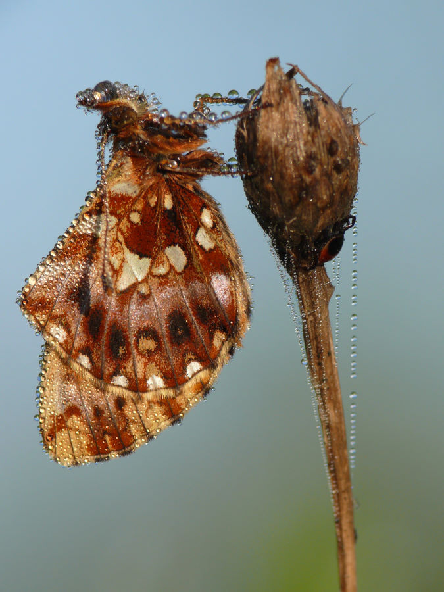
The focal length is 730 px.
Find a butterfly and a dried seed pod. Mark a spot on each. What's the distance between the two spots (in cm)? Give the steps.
Butterfly: pixel (135, 286), depth ~ 5.5 cm
Dried seed pod: pixel (299, 166), depth ~ 4.4 cm
Difference across the image ~ 1.3 cm
Depth difference = 5.5 - 4.4 = 1.1 cm
Total distance = sqrt(difference across the image**2 + depth difference**2) = sqrt(1.3**2 + 1.1**2) = 1.7 cm
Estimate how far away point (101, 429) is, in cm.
5.6
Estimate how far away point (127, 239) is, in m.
0.055
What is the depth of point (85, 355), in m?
0.055
